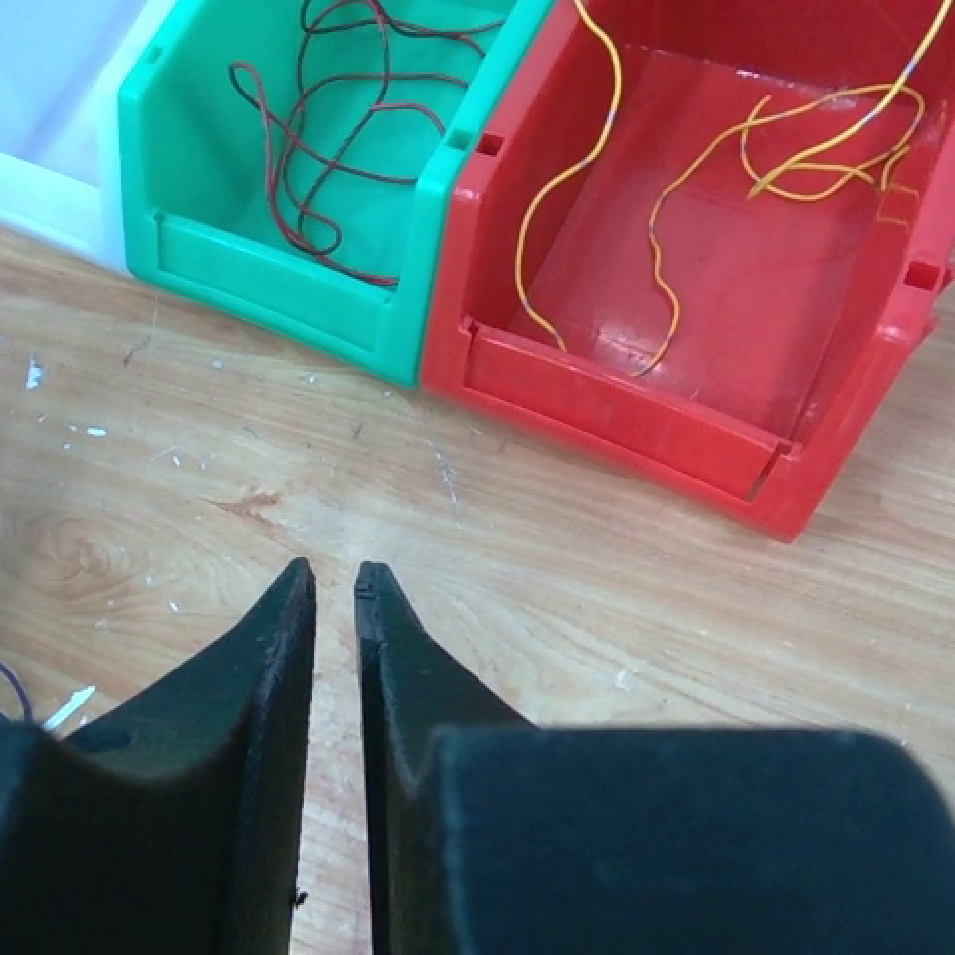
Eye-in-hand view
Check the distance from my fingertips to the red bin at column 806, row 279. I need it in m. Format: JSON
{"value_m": 0.217}
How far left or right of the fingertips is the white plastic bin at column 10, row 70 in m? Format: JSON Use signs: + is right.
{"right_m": -0.151}
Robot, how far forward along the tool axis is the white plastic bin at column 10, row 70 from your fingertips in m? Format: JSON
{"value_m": 0.285}
